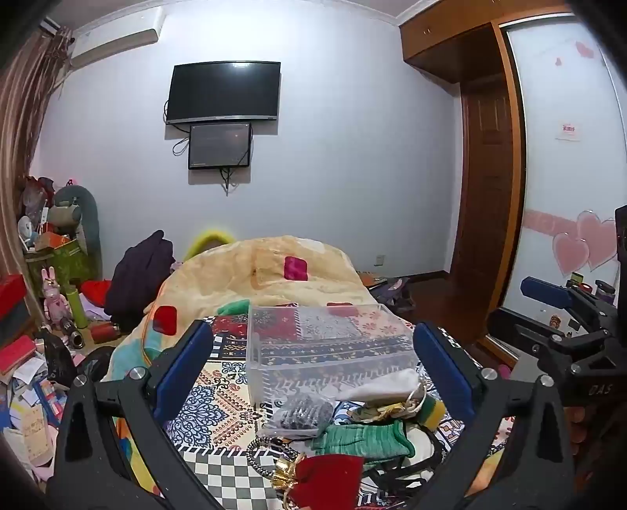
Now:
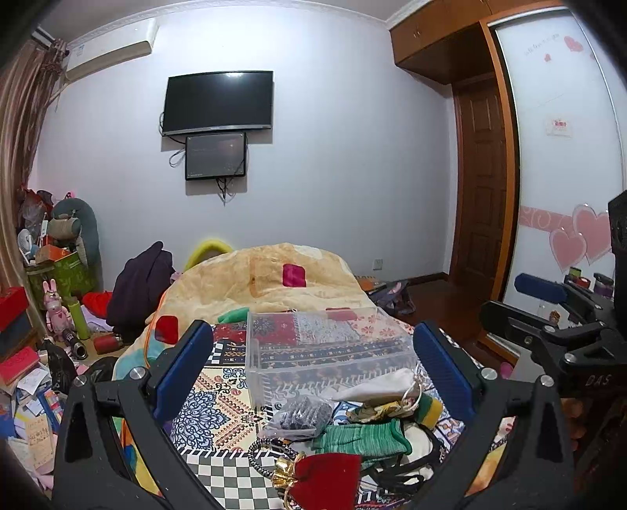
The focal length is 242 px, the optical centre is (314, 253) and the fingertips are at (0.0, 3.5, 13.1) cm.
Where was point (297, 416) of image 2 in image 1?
[298, 415]
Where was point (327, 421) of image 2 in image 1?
[328, 420]
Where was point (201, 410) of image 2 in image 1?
[199, 405]
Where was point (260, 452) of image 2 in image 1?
[259, 451]
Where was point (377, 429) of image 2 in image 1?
[380, 430]
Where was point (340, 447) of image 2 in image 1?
[342, 448]
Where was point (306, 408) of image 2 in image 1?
[307, 406]
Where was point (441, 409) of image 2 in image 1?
[443, 411]
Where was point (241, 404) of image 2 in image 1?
[240, 400]
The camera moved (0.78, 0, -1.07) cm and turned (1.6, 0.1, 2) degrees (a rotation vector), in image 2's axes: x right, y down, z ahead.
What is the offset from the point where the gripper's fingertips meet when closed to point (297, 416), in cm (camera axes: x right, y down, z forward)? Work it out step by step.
In image 1: (298, 415)
Lens distortion: too large to triangulate
Estimated depth ≈ 23.6 cm
Right of the camera ≈ -1.9 cm
Down from the camera ≈ 19.1 cm
Offset = (right, down, depth) − fingertips = (-1.9, 19.1, 23.6) − (0.0, 3.5, 13.1) = (-1.9, 15.6, 10.5) cm
Between the fingers? no
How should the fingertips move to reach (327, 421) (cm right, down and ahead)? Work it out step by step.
In image 1: (328, 420)
Lens distortion: too large to triangulate
Estimated depth ≈ 24.3 cm
Right of the camera ≈ 1.6 cm
Down from the camera ≈ 20.6 cm
Offset = (right, down, depth) − fingertips = (1.6, 20.6, 24.3) − (0.0, 3.5, 13.1) = (1.6, 17.1, 11.2) cm
Between the fingers? no
